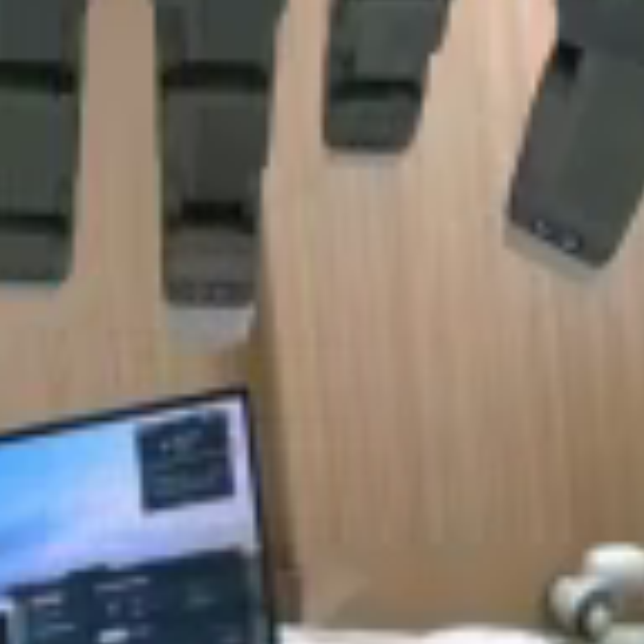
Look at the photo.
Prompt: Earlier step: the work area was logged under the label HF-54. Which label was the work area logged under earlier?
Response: HF-54

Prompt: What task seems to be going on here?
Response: Unclear; perhaps reaching over a tabletop

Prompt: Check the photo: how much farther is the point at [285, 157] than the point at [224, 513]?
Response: About 1.63 m

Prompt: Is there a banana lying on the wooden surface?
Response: No, there is no banana in view.

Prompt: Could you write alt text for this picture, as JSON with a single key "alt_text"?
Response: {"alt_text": "Blurry view of a wood-grain surface with dark gripper-like fingers at the top, a lit screen at the lower left and a white object at the lower right."}

